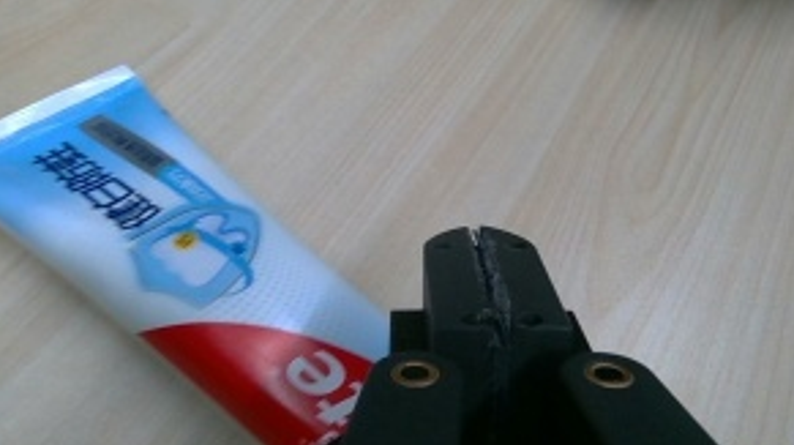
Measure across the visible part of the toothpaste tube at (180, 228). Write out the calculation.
Real size ≈ 4.2 cm
Edge pixels: (113, 314), (223, 175)
Size in the image = √((223 − 113)² + (314 − 175)²) = 177 px
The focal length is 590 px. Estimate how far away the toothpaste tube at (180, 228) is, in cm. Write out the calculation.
Distance from the camera = focal length × real size / size in the image = 590 × 4.2 / 177 = 14.0 cm
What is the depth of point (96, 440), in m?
0.137
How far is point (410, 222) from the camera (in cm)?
18.0
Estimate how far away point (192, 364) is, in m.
0.126
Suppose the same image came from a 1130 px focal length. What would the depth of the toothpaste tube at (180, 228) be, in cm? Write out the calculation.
Distance from the camera = focal length × real size / size in the image = 1130 × 4.2 / 177 = 26.8 cm
